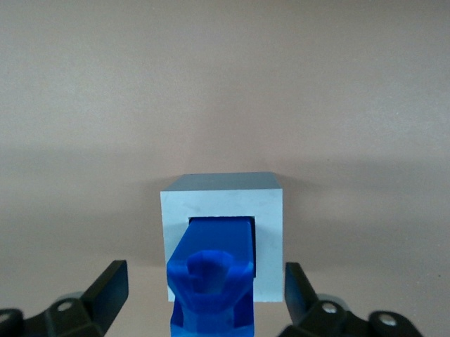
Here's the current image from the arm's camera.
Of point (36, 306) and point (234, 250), point (36, 306) is lower.
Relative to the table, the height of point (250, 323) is 13.4 centimetres.
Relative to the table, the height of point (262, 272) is 7.6 centimetres.
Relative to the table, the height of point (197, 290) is 13.5 centimetres.
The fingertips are 12.4 centimetres off the table.
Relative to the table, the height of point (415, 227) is 0.0 centimetres.
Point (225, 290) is 13.7 centimetres above the table.
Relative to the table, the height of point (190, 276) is 13.7 centimetres.
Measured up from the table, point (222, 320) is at 14.0 centimetres.
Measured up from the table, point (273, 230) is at 7.6 centimetres.
